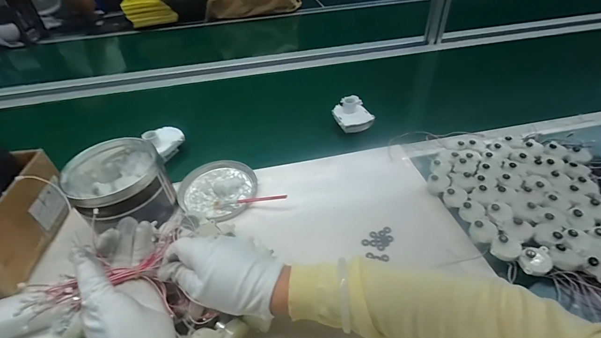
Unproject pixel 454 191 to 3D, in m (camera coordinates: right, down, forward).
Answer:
(0.230, 0.034, 0.458)

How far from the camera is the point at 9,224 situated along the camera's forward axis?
39.7 cm

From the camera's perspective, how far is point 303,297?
0.298m

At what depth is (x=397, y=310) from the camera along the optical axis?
27.9 cm

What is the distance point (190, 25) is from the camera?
1.160 meters

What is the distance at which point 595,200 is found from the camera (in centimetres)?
43.6

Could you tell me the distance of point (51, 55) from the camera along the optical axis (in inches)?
47.84

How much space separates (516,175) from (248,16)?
1078 millimetres

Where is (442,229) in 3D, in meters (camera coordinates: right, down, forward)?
(0.206, 0.088, 0.448)

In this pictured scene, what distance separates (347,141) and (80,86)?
2.845 ft

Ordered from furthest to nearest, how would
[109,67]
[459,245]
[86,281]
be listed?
[109,67] → [459,245] → [86,281]

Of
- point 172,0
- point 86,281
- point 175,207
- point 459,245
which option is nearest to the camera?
point 86,281

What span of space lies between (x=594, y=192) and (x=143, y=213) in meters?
0.656

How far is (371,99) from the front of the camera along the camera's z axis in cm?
103.0

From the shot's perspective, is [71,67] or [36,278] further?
[71,67]

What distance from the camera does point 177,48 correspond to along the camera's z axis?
121.2cm

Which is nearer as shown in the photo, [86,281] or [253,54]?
[86,281]

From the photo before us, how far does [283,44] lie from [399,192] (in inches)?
38.12

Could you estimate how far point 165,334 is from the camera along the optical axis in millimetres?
299

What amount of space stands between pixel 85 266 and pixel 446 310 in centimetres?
32.8

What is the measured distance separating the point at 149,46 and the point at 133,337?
123.7 cm

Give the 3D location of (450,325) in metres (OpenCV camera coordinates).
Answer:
(0.126, 0.132, 0.260)

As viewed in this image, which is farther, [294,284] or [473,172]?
[473,172]
